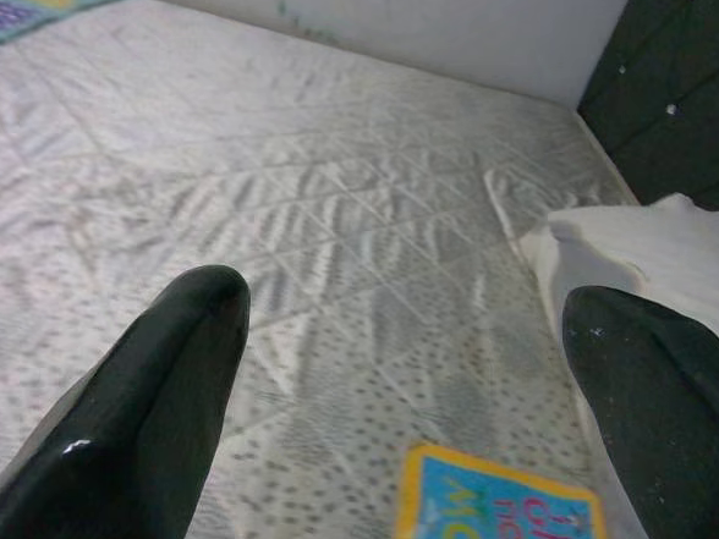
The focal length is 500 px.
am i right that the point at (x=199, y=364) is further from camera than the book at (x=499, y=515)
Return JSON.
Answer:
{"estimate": false}
